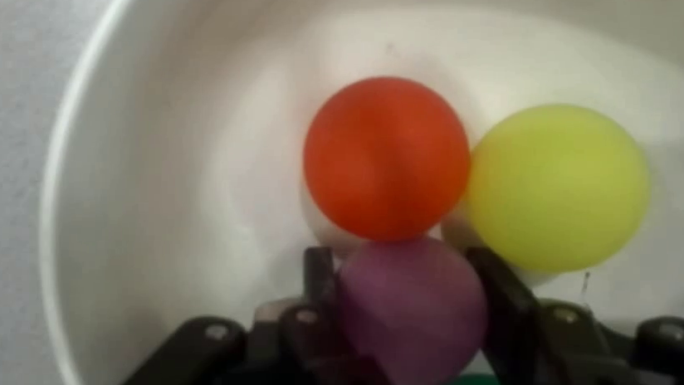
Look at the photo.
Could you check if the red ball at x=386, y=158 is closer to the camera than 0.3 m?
yes
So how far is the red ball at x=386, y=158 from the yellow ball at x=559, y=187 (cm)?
Looks like 3.8 cm.
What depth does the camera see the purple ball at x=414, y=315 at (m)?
0.139 m from the camera.
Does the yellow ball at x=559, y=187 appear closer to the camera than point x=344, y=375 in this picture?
no
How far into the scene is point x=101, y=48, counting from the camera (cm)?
Point x=101, y=48 sits about 10.6 cm away.
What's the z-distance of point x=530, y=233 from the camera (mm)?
Approximately 142 mm.
